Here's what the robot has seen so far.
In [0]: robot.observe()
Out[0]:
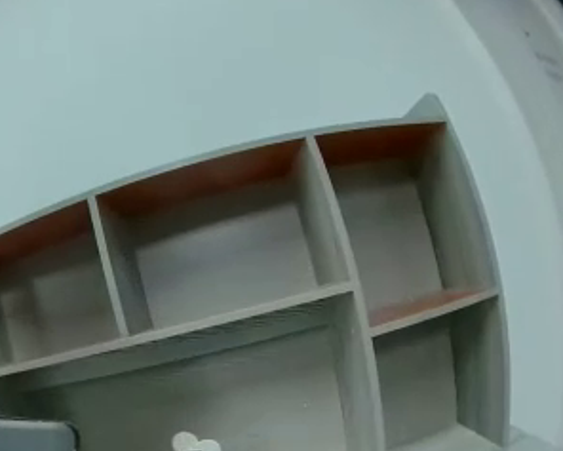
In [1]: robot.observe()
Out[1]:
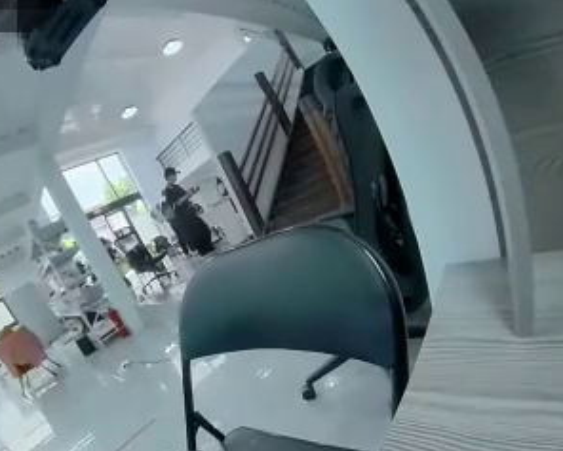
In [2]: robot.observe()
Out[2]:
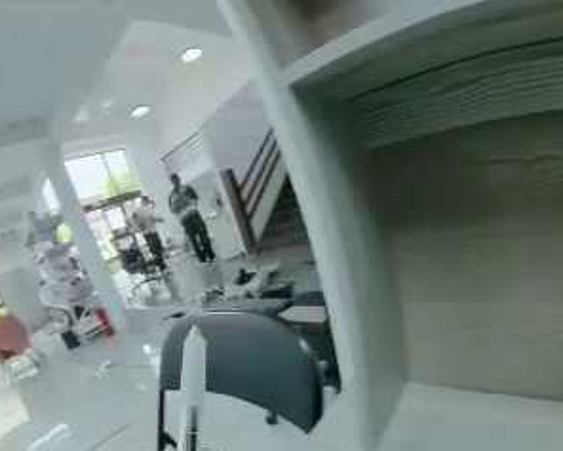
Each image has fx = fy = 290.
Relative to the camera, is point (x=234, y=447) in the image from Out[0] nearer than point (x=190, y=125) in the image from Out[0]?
yes

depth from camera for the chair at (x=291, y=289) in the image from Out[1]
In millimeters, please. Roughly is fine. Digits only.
434

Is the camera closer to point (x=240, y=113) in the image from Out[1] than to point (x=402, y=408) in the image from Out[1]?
no

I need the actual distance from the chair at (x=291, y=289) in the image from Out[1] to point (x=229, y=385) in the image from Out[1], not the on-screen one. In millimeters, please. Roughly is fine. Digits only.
1331

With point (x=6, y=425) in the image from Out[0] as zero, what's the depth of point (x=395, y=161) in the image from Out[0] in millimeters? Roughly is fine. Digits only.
523

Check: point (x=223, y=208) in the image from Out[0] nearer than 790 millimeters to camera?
yes

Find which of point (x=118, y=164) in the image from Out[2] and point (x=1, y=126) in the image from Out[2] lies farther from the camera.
point (x=118, y=164) in the image from Out[2]

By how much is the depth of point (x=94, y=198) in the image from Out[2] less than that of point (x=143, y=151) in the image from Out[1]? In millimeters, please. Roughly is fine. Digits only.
577

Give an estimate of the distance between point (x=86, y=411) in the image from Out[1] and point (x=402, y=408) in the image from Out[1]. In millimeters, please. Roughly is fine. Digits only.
2432

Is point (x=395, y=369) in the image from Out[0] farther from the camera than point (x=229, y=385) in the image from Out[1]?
no

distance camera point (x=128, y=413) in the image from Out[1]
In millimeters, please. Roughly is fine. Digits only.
1399

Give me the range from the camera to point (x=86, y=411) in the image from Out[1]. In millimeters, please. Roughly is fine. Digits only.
1529

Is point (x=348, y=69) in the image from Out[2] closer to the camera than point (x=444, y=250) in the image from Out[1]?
yes

